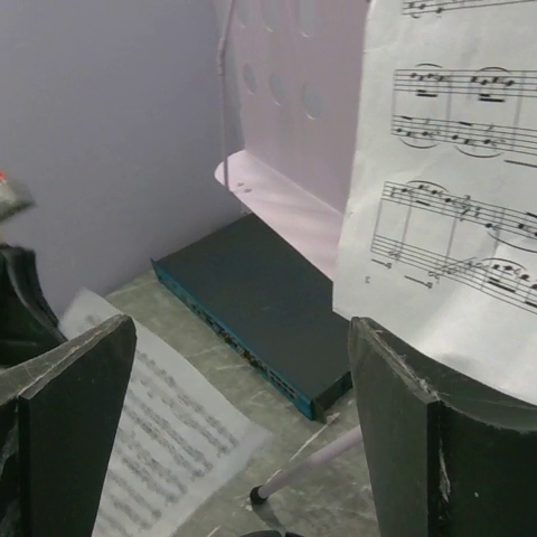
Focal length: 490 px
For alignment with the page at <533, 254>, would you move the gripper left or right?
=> right
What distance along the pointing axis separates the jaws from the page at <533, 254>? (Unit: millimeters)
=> 13
